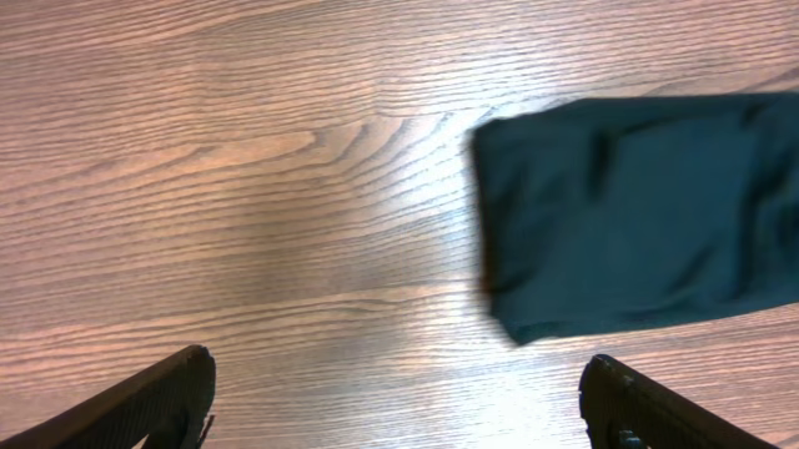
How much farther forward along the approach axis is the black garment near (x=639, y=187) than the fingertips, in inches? 8.2 in
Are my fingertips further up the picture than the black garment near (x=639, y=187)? no
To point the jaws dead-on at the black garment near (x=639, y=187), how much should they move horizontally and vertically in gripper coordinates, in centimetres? 17.6 cm to the right; 3.4 cm down
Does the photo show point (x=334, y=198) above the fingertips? yes
